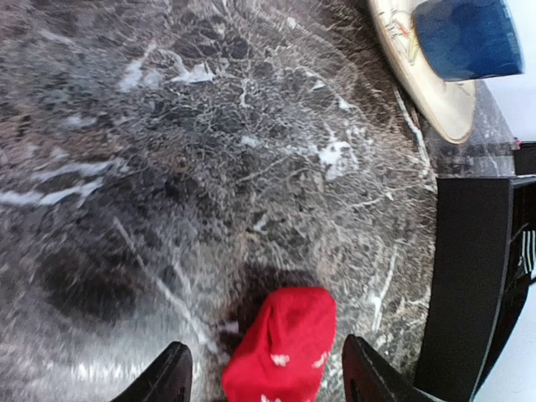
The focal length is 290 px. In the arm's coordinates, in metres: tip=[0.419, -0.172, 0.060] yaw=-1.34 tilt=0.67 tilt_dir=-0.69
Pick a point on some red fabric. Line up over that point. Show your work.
Red fabric: at (276, 366)
Going straight down, the gripper lands at: (212, 308)
Offset right in the image ≈ 0.023 m
Offset up in the image ≈ -0.031 m
Image right, in the arm's axes = (cos(yaw), sin(yaw)) = (cos(-1.34), sin(-1.34)) = (0.229, -0.973)
Image up, in the arm's axes = (-sin(yaw), cos(yaw)) = (0.973, 0.229)
Move = offset right × image right + offset up × image up = 0.023 × (0.229, -0.973) + (-0.031) × (0.973, 0.229) = (-0.025, -0.029) m
New position = tip + move = (0.419, -0.172) + (-0.025, -0.029) = (0.394, -0.201) m
Length of the move = √((-0.025)² + (-0.029)²) = 0.038 m
Lined up before the move (within 0.02 m)? 0.038 ≥ 0.02, so no
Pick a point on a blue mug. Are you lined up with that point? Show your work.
Blue mug: at (467, 38)
Going straight down, the gripper lands at: (212, 308)
Offset right in the image ≈ 0.183 m
Offset up in the image ≈ 0.177 m
Image right, in the arm's axes = (cos(yaw), sin(yaw)) = (cos(-1.34), sin(-1.34)) = (0.229, -0.973)
Image up, in the arm's axes = (-sin(yaw), cos(yaw)) = (0.973, 0.229)
Move = offset right × image right + offset up × image up = 0.183 × (0.229, -0.973) + 0.177 × (0.973, 0.229) = (0.214, -0.138) m
New position = tip + move = (0.419, -0.172) + (0.214, -0.138) = (0.633, -0.310) m
Length of the move = √(0.214² + (-0.138)²) = 0.255 m
Lined up (within 0.02 m)? 0.255 ≥ 0.02, so no
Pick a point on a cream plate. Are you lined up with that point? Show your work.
Cream plate: at (445, 102)
Going straight down, the gripper lands at: (212, 308)
Offset right in the image ≈ 0.229 m
Offset up in the image ≈ 0.140 m
Image right, in the arm's axes = (cos(yaw), sin(yaw)) = (cos(-1.34), sin(-1.34)) = (0.229, -0.973)
Image up, in the arm's axes = (-sin(yaw), cos(yaw)) = (0.973, 0.229)
Move = offset right × image right + offset up × image up = 0.229 × (0.229, -0.973) + 0.140 × (0.973, 0.229) = (0.189, -0.191) m
New position = tip + move = (0.419, -0.172) + (0.189, -0.191) = (0.608, -0.363) m
Length of the move = √(0.189² + (-0.191)²) = 0.269 m
Lined up (within 0.02 m)? 0.269 ≥ 0.02, so no
